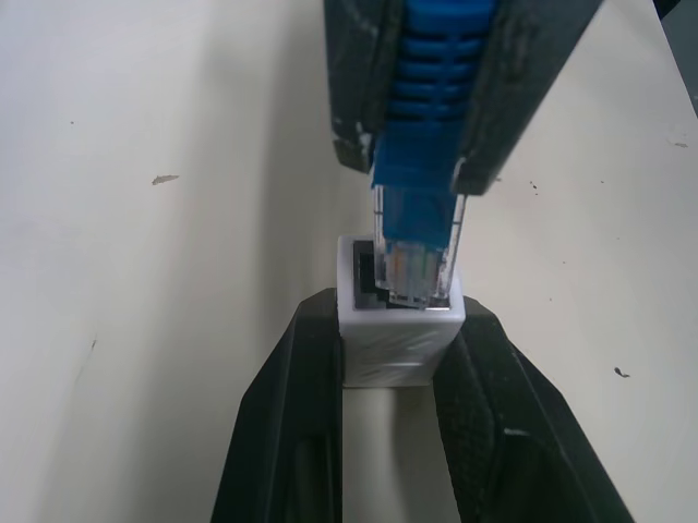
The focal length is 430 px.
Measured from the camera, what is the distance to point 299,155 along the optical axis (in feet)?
0.427

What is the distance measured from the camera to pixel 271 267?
0.112 meters

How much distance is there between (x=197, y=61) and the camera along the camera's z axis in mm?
145

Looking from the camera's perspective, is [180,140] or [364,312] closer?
[364,312]

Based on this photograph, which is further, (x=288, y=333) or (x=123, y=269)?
(x=123, y=269)

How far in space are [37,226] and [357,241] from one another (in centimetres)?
9.3

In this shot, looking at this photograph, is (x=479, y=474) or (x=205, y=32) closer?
(x=479, y=474)

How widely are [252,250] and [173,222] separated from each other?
0.077ft

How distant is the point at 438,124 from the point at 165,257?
0.086 m

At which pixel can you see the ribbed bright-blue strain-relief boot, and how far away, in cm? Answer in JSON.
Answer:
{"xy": [435, 76], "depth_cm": 4.8}

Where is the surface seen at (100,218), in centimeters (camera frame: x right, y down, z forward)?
(-6.8, -1.2, 11.6)

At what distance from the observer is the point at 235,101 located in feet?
0.454

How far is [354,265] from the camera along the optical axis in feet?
0.248

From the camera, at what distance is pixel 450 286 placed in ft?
0.235

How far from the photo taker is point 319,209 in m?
0.121

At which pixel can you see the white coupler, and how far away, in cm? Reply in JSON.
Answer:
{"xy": [397, 339], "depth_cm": 7.5}

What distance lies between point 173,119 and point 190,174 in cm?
2.3

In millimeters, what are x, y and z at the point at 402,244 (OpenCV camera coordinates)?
(8, -3, 63)

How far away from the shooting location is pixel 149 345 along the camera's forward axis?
0.101 m
